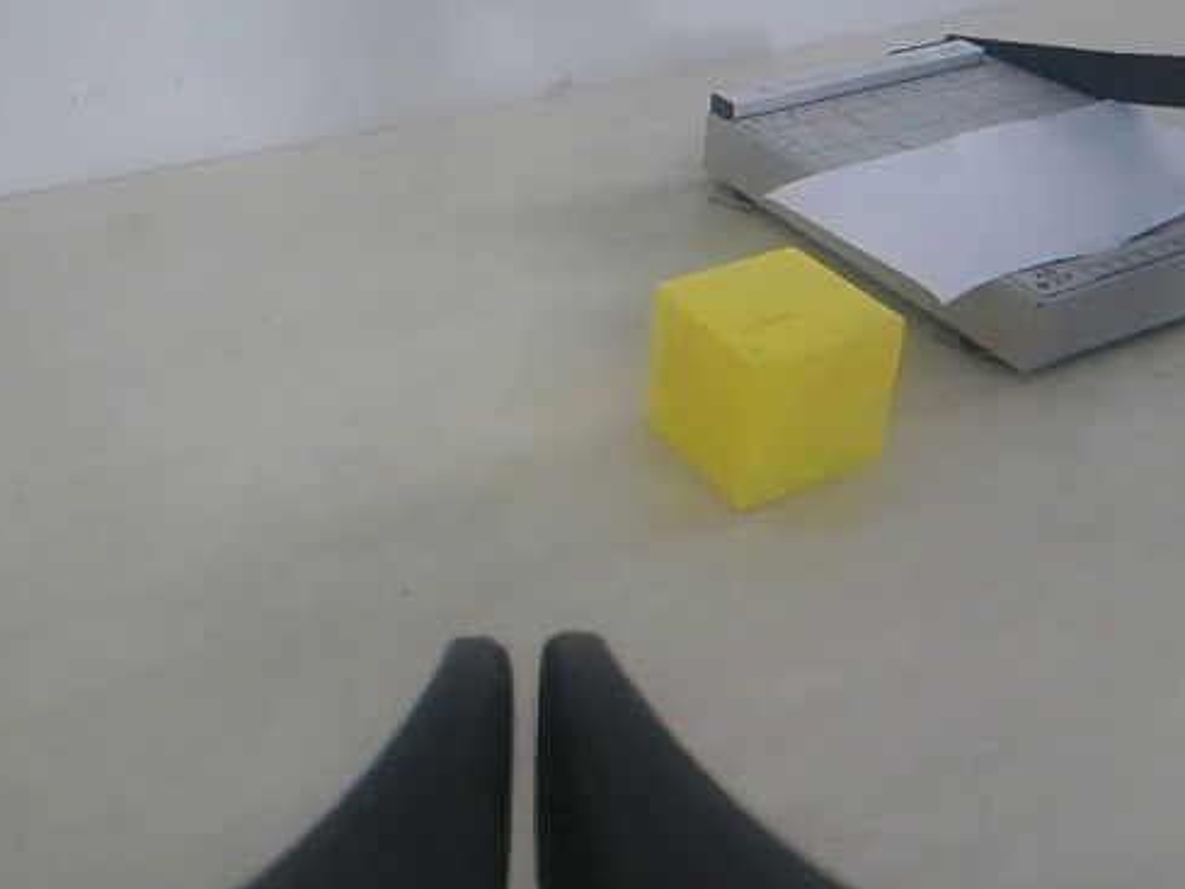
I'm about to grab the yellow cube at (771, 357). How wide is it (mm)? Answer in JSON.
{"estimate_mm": 82}
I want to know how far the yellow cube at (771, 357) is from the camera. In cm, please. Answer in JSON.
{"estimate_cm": 36.9}
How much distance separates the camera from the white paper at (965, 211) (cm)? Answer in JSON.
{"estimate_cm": 49.8}
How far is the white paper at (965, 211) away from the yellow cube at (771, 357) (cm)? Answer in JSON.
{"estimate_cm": 18.4}
